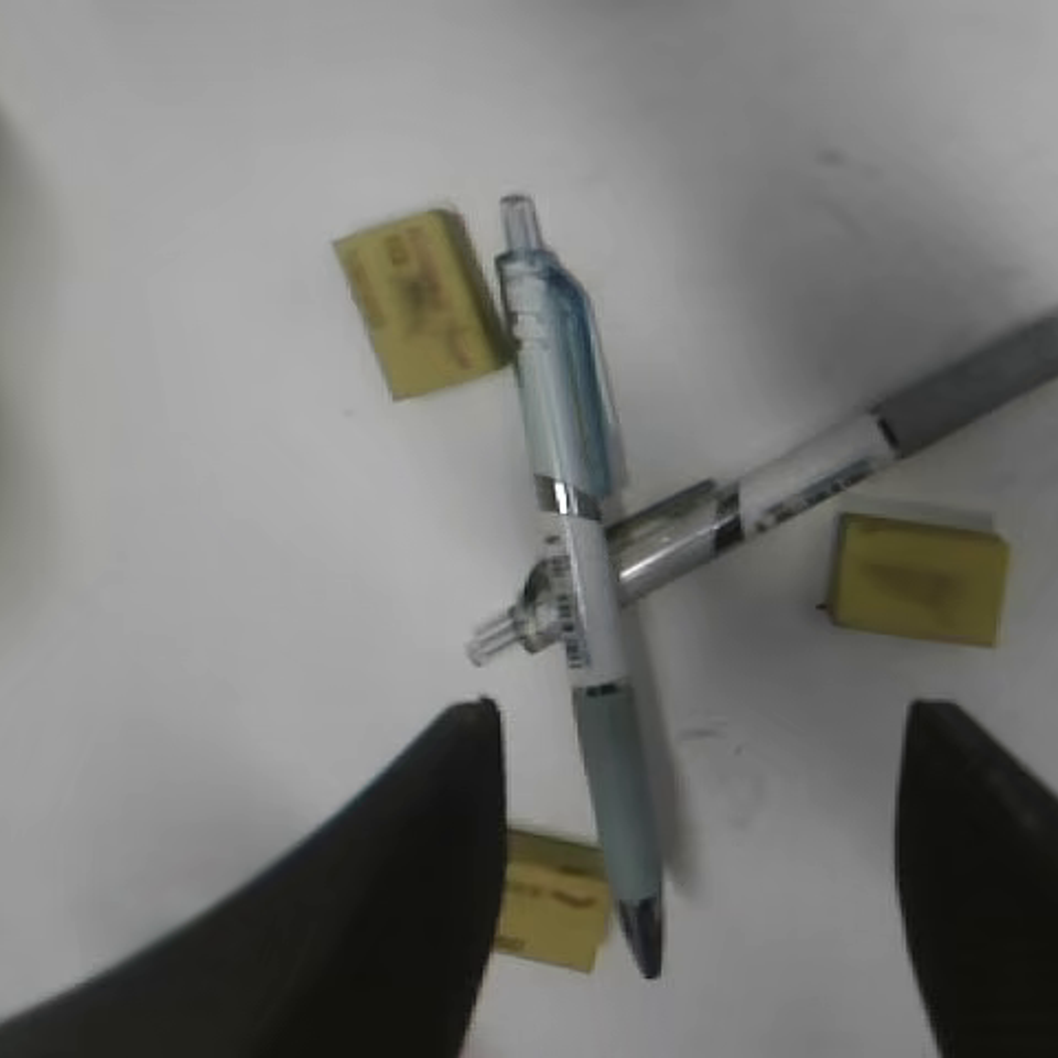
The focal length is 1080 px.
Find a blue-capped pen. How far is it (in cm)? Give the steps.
Position in the image: (569, 419)
Opposite edges: (535, 206), (650, 978)
Size in the image = sqrt((650 - 535)^2 + (978 - 206)^2) = 781 px
Real size ≈ 14.9 cm
Distance = focal length * real size / size in the image = 1080 * 14.9 / 781 = 20.6 cm
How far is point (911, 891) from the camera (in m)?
0.11
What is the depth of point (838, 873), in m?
0.23
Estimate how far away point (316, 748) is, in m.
0.23
